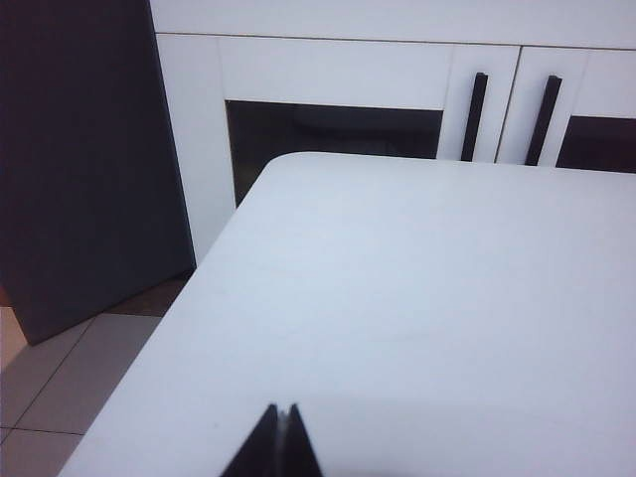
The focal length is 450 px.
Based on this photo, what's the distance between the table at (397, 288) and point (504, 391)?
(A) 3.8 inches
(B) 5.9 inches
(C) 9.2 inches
A
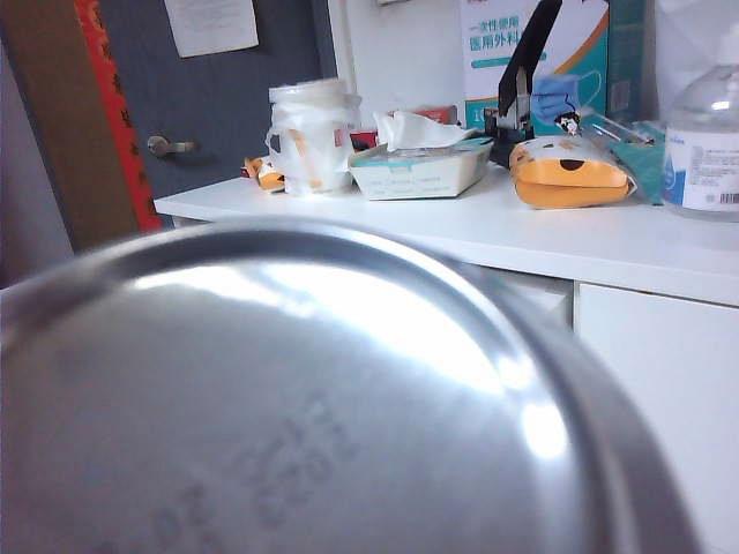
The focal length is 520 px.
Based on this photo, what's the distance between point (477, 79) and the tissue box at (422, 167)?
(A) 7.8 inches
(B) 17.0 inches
B
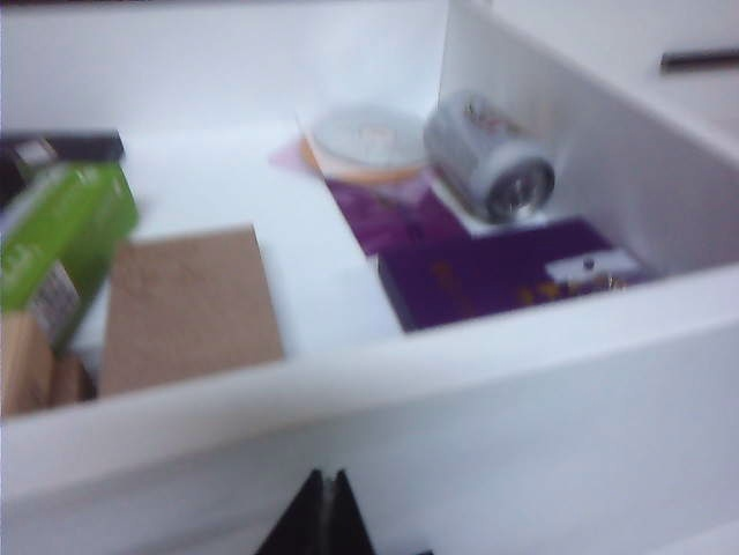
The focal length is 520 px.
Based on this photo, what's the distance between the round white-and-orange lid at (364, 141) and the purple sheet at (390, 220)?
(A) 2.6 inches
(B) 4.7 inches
B
